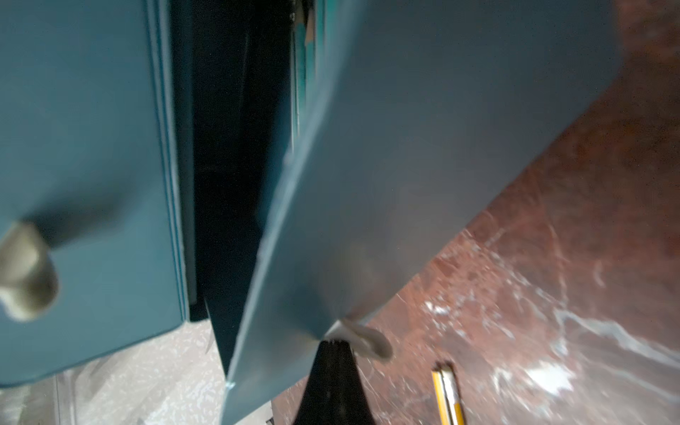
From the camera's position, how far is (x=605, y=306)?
0.11 meters

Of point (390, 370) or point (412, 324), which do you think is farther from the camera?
point (390, 370)

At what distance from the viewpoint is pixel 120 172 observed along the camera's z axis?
0.07 meters

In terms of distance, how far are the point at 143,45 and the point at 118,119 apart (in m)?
0.02

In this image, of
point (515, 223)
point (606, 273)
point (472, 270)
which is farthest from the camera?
point (472, 270)

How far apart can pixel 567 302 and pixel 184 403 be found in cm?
70.1

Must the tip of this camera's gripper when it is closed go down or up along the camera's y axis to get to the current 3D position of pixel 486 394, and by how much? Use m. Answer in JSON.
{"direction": "down", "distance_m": 0.060}

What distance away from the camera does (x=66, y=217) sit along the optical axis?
0.07m

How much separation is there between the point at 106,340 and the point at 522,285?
22.3cm

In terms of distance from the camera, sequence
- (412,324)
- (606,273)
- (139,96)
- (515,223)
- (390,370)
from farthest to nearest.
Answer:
(390,370)
(412,324)
(515,223)
(606,273)
(139,96)

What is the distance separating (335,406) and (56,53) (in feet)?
0.32

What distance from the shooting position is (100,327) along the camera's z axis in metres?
0.11

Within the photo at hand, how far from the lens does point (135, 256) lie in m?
0.09

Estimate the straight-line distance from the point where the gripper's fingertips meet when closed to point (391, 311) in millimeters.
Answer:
135

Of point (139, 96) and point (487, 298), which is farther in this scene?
point (487, 298)

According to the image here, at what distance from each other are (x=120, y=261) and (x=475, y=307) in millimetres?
190

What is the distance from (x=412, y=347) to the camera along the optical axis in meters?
0.20

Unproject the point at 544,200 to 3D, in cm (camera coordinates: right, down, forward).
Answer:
(10.7, -0.6, 12.1)

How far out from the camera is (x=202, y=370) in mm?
555

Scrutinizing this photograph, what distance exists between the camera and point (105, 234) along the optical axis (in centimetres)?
8.1

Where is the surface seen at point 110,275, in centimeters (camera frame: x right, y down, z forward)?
(-8.7, 2.3, 9.4)

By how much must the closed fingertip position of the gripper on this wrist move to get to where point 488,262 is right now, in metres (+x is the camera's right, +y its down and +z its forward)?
(0.095, -0.023, 0.050)

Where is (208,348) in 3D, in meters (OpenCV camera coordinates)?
(-0.292, 0.298, 0.568)

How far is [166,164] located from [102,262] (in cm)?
4.8

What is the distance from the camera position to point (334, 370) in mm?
75

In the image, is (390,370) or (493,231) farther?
(390,370)

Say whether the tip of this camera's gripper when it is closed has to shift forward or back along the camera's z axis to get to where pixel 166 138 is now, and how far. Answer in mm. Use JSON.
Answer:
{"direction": "back", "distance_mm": 26}
